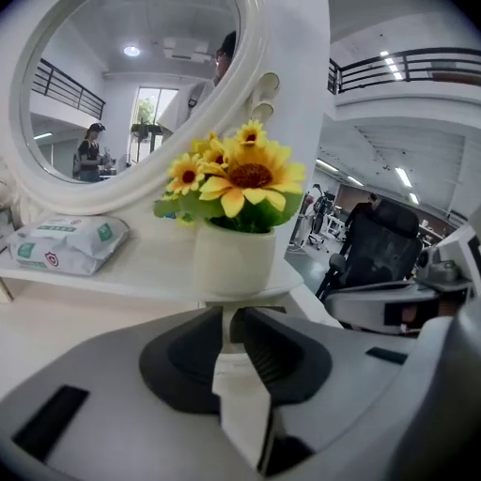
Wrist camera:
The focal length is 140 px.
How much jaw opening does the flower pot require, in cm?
about 8.6 cm

